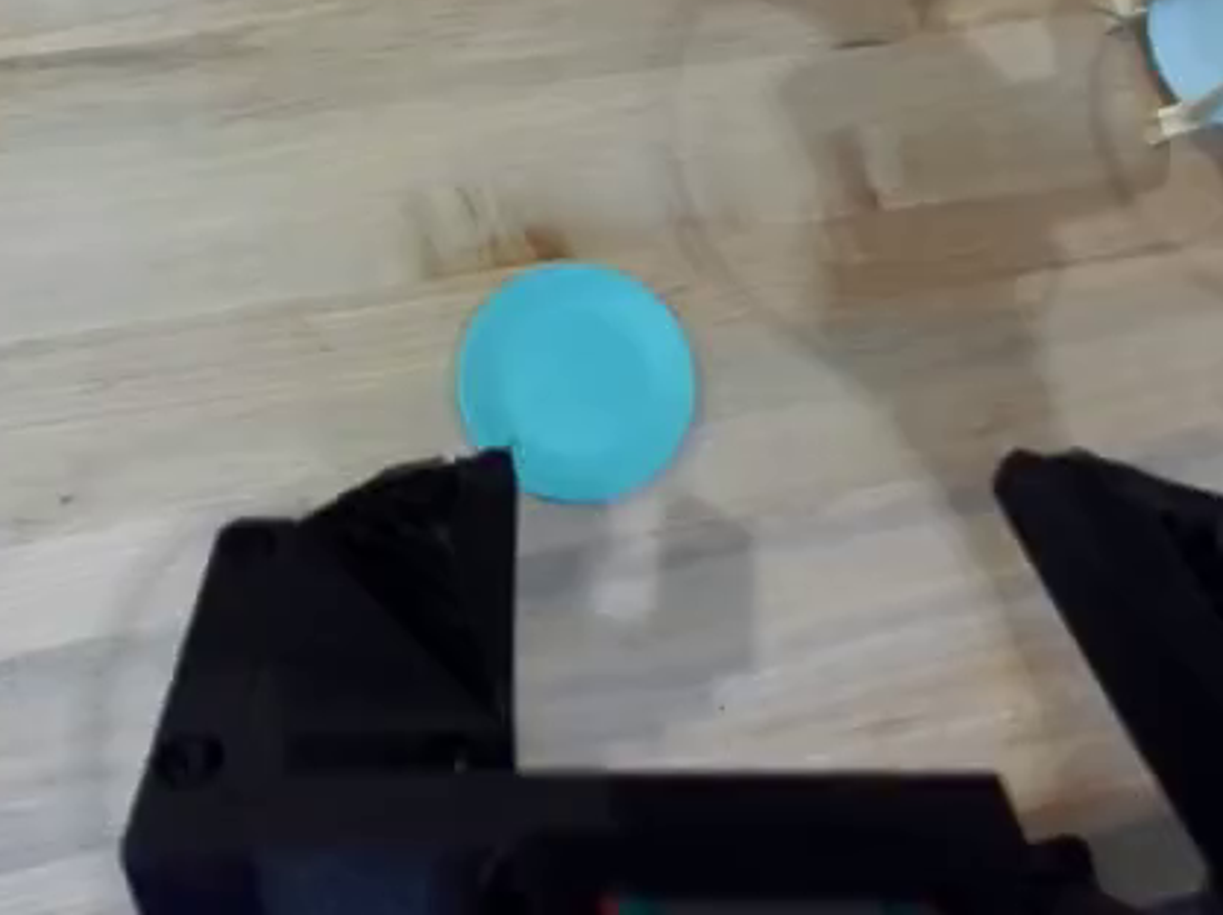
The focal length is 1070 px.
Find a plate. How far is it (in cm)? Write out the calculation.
Pixel: (573, 376)
Edges: (458, 384), (693, 384)
Apparent span = 693 - 458 = 235 px
Actual span ≈ 11.3 cm
Depth = focal length * actual span / apparent span = 1070 * 11.3 / 235 = 51.5 cm
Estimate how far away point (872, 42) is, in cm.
56.1
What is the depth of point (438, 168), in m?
0.52
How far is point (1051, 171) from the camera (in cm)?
56.3
